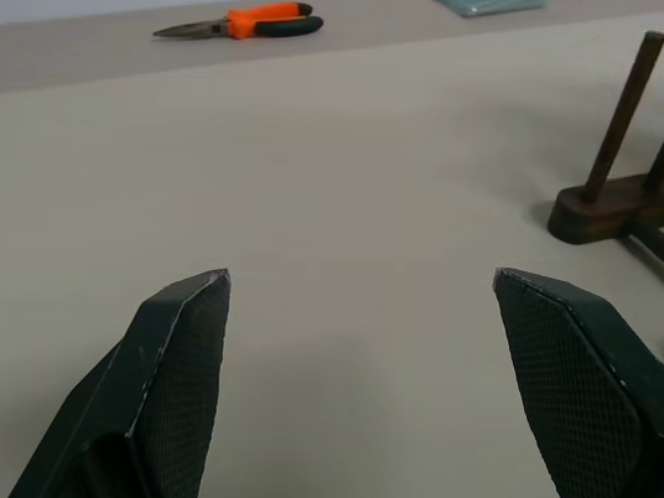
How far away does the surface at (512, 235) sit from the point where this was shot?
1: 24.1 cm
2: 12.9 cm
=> 1
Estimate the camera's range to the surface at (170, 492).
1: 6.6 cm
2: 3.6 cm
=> 1
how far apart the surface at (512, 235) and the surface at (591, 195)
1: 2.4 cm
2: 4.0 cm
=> 2
